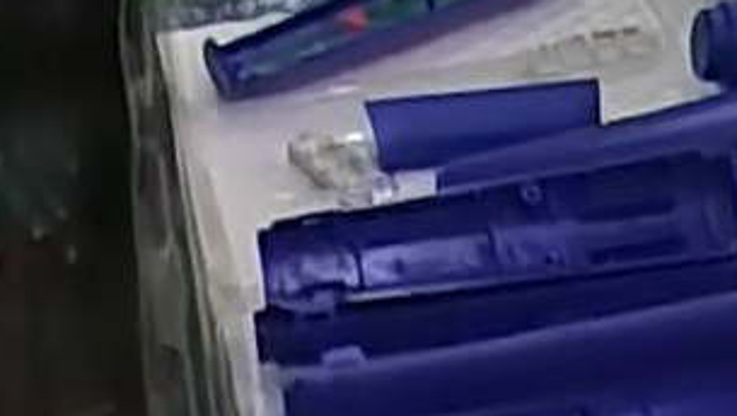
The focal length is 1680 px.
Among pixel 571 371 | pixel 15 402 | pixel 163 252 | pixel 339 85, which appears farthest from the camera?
pixel 15 402

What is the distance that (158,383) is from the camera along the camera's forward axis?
50.3 cm

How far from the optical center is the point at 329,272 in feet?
1.697

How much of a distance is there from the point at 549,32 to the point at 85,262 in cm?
63.5

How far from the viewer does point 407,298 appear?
50.5 cm

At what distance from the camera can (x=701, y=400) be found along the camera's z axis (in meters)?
0.481

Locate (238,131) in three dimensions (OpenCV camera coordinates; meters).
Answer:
(-0.048, -0.028, 0.620)

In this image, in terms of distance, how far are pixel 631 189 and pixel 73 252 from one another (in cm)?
74.1

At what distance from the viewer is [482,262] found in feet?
1.683

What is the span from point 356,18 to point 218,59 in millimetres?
58

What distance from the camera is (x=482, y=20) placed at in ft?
2.181

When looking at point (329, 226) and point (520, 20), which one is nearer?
point (329, 226)

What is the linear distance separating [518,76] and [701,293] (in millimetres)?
158

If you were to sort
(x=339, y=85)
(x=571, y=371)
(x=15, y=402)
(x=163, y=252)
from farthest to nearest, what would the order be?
(x=15, y=402)
(x=339, y=85)
(x=163, y=252)
(x=571, y=371)

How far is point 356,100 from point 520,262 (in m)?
0.126

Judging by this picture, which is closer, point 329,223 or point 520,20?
point 329,223

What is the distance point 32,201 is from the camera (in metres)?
1.284

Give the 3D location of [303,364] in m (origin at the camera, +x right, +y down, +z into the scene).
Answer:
(-0.019, 0.046, 0.501)

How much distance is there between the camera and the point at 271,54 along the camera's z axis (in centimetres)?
64.9

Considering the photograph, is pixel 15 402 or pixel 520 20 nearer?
pixel 520 20

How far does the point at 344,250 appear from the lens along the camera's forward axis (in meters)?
0.520

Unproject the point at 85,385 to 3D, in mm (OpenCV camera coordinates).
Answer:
(-177, 111, 1075)

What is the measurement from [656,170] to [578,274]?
0.045 metres
